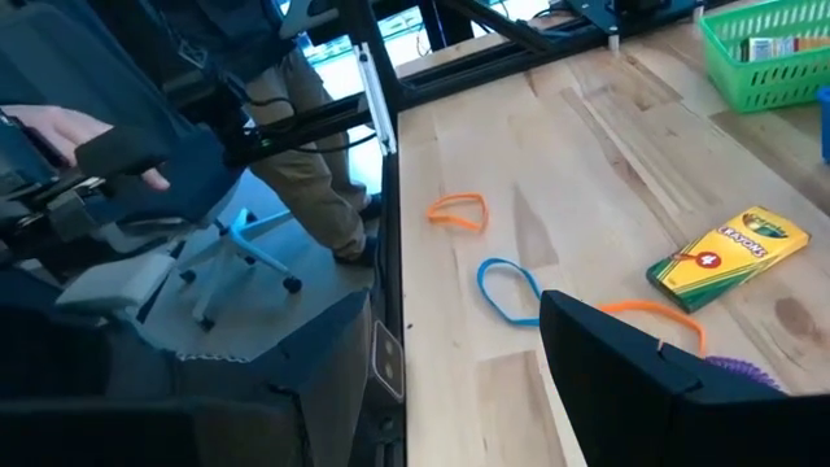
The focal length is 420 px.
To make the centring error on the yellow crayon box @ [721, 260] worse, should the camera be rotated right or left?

left

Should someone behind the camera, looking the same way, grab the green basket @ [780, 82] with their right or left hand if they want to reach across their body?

left

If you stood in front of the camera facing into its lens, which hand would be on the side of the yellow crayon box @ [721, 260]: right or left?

left

